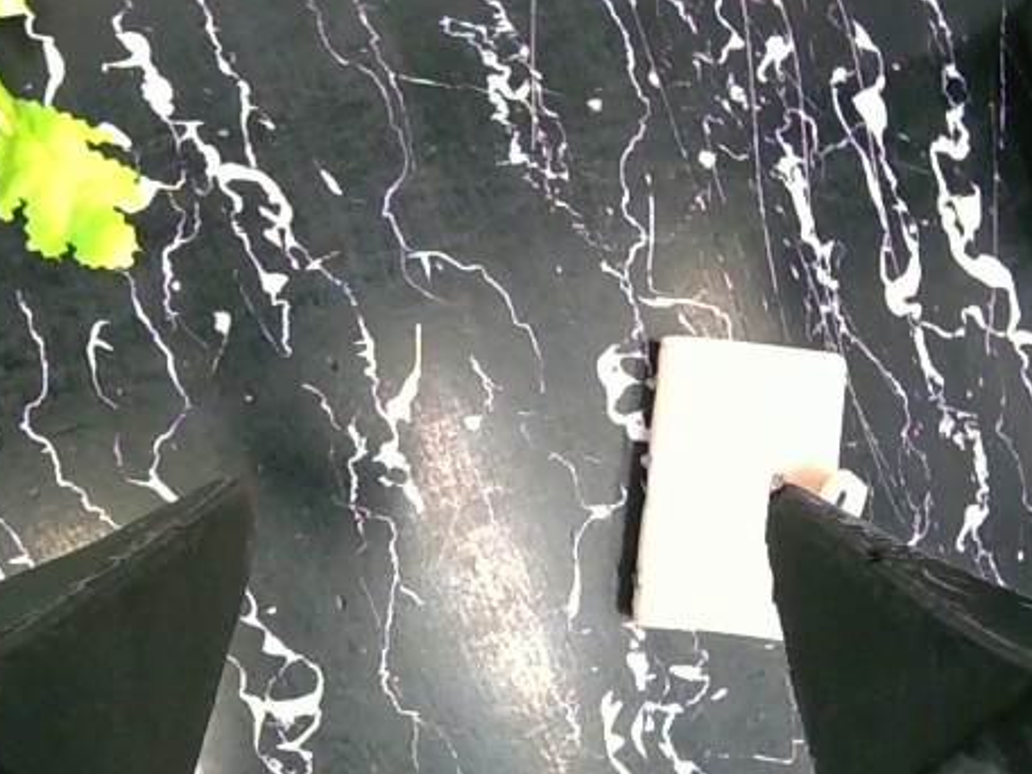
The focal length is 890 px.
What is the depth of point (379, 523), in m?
0.301
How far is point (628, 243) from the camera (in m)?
0.329
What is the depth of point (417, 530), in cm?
30.4
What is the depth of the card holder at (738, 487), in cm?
32.5
